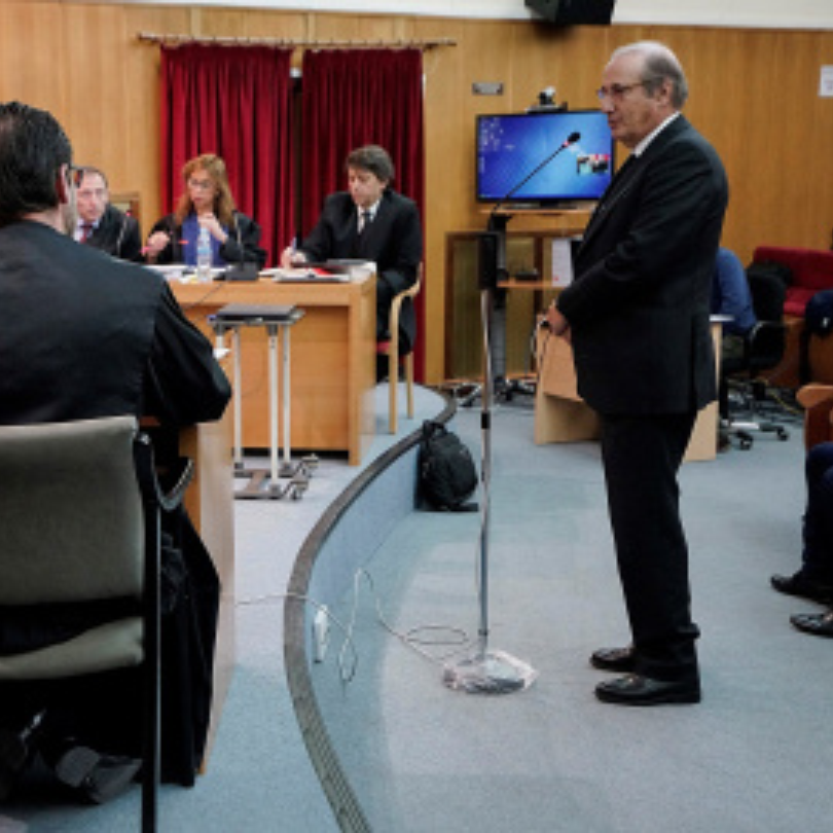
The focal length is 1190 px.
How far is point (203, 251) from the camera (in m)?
5.770
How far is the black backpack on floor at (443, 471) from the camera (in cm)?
510.5
